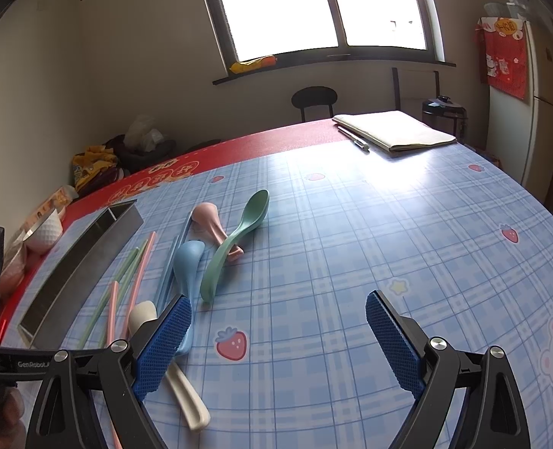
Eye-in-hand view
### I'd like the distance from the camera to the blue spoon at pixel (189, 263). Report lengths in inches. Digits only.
8.5

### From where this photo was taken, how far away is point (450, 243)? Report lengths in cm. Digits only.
17.7

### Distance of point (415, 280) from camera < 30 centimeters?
yes

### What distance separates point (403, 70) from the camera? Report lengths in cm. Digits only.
105.0

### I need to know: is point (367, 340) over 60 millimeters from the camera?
yes

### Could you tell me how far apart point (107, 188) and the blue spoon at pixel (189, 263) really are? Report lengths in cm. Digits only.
66.2

